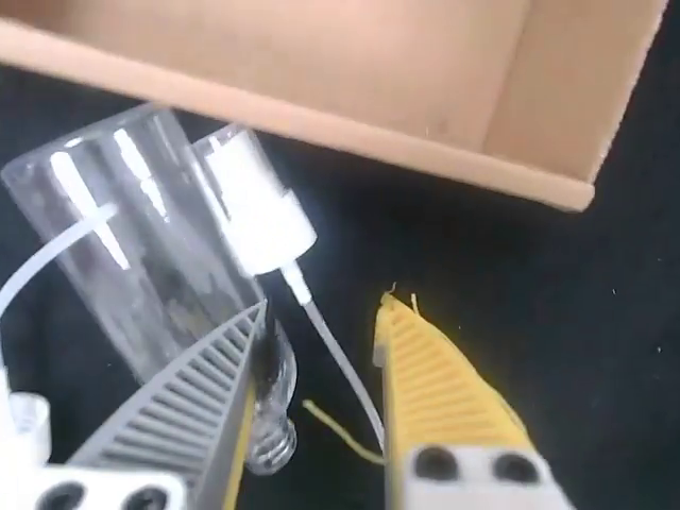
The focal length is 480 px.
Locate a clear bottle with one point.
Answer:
(139, 256)

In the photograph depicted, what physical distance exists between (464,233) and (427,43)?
6.7cm

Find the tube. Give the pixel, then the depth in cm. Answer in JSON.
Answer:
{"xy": [340, 357], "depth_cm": 17.9}

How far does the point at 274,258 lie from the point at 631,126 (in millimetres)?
143

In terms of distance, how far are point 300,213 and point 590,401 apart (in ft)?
0.508

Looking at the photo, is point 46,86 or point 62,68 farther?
point 46,86

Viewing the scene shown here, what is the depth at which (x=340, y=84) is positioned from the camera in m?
0.156

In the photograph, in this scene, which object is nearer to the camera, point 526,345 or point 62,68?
point 62,68

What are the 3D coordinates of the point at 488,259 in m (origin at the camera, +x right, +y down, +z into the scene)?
(0.060, 0.004, 0.183)

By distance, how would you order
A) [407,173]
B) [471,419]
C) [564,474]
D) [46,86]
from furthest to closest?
1. [564,474]
2. [407,173]
3. [46,86]
4. [471,419]

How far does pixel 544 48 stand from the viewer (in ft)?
0.497

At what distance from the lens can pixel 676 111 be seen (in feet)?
0.604

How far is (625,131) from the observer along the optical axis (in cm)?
18.1

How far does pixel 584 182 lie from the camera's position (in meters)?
0.123

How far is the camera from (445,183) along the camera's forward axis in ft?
0.562

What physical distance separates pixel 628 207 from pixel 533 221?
0.041m

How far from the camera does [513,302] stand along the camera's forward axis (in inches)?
7.47

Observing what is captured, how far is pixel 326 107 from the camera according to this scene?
15.6cm

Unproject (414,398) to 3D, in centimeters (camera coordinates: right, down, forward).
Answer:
(1.7, 3.0, 9.5)
